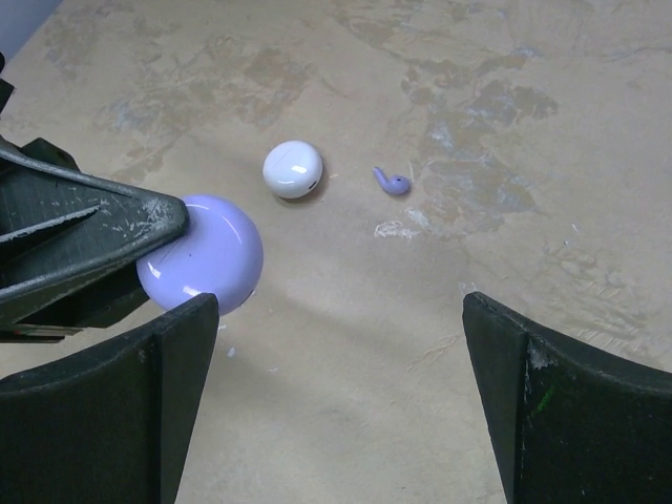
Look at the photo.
Between pixel 46,488 and pixel 211,319, the lens is nearest to pixel 46,488.
Between pixel 231,369 and pixel 5,364, the lens is nearest to pixel 231,369.
Between pixel 455,450 and pixel 536,456, the lens is nearest to pixel 536,456.
The camera depth at pixel 26,162 is 155mm.
Straight-line distance, pixel 231,369 to pixel 26,162: 197mm.
